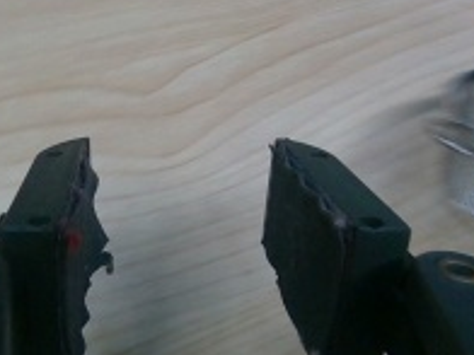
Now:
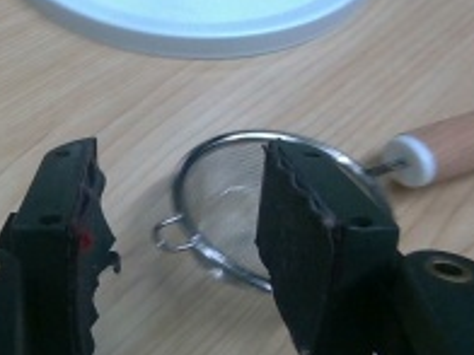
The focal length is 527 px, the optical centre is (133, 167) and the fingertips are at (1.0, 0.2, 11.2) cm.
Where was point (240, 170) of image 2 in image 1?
out of view
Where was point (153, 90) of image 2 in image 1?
[405, 13]
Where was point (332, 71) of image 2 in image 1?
out of view
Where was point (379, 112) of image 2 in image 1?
out of view
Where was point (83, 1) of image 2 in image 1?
out of view
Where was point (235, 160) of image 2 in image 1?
out of view
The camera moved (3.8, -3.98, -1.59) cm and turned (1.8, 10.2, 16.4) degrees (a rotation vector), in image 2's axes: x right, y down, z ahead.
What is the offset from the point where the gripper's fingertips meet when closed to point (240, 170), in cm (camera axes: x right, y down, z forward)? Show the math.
Same point in image 1: out of view, so can't triangulate
Depth ≈ 19.5 cm
Right of the camera = (x - centre x) × depth / focal length = (240 - 133) × 19.5 / 527 = 4.0 cm
Down from the camera = (y - centre y) × depth / focal length = (170 - 167) × 19.5 / 527 = 0.1 cm
From the fingertips = (right, down, depth) - fingertips = (4.0, 0.1, 19.5) - (1.0, 0.2, 11.2) = (3.0, -0.1, 8.3) cm
Between the fingers? no
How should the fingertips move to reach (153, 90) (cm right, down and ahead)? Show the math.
Same point in image 1: (405, 13)
Lens distortion: small
Without the rotation = (405, 13) rotated by (-1.8, -10.2, -16.4) degrees = (247, -13)
Parallax in y = -13 - 90 = -103 px
Pixels from centre = -13 - 167 = -180 px
Depth = (focal length × move down - pixels from centre × move ahead) / parallax = (527 × (-3.98) - (-180) × (-1.59)) / (-103) = (-2097.46 - 286.2) / (-103) = -2383.66 / (-103) = 23.1 cm
Right of the camera = (x - centre x) × depth / focal length = (153 - 133) × 23.1 / 527 = 0.9 cm
Down from the camera = (y - centre y) × depth / focal length = (90 - 167) × 23.1 / 527 = -3.4 cm
From the fingertips = (right, down, depth) - fingertips = (0.9, -3.4, 23.1) - (1.0, 0.2, 11.2) = (-0.1, -3.6, 11.9) cm
Between the fingers? no
